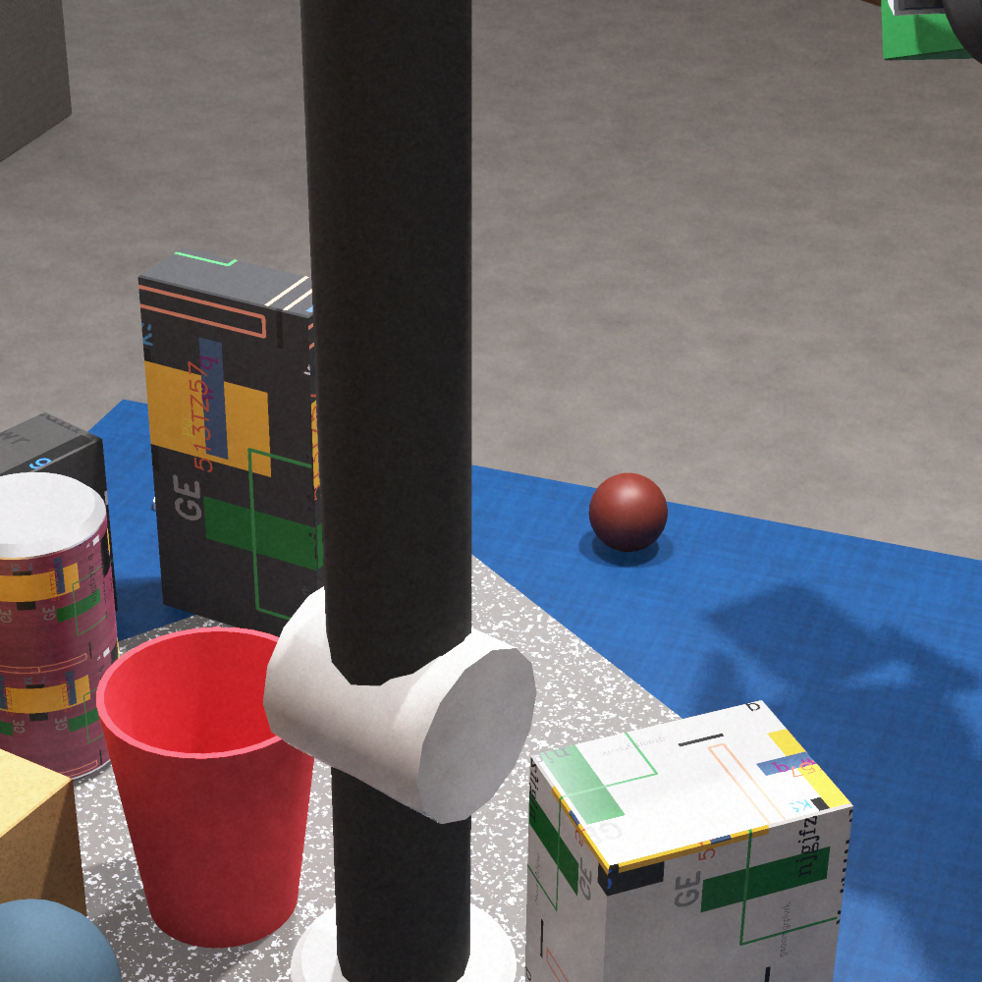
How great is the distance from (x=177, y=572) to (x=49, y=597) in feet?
0.53

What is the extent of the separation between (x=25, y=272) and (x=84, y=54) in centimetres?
89.5

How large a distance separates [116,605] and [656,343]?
184.3 centimetres

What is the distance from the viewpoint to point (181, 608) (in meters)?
1.06

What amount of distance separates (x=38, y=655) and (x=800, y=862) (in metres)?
0.36

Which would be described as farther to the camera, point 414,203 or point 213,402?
point 213,402

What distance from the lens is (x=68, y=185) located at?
328.0 cm

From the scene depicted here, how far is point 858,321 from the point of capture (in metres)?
2.90

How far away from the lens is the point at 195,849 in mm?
826

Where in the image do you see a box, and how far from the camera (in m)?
(233, 437), 0.997 m

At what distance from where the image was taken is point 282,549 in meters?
1.01

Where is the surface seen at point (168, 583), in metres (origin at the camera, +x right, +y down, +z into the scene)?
(-0.155, 0.045, 1.059)

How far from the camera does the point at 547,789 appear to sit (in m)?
0.69

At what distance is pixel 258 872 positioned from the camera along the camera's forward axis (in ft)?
2.76

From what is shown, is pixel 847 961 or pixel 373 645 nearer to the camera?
pixel 373 645

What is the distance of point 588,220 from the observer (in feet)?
10.45

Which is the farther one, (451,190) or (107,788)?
(107,788)

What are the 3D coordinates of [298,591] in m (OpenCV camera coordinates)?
(-0.089, 0.047, 1.021)
